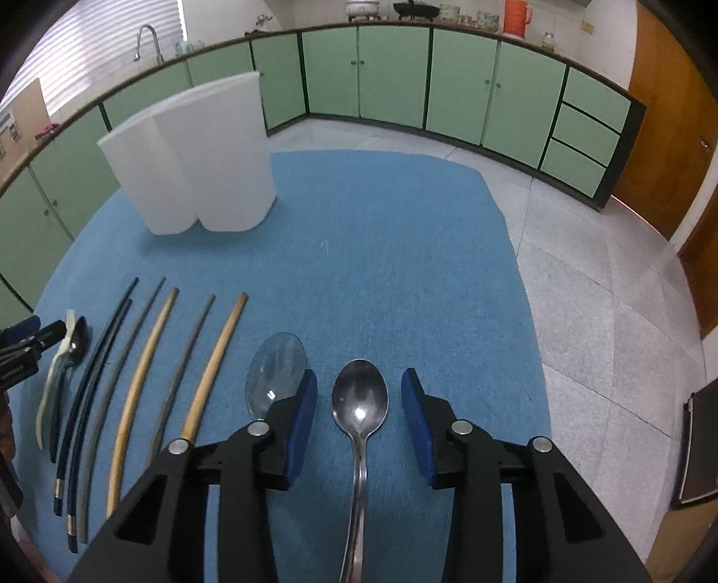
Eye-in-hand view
Seen from the camera, the point at (512, 479) lies at a depth of 6.2 cm.
Given the point at (421, 351) and the point at (392, 540), the farther one from the lens is the point at (421, 351).
The point at (348, 477) is at a depth of 10.8 cm.
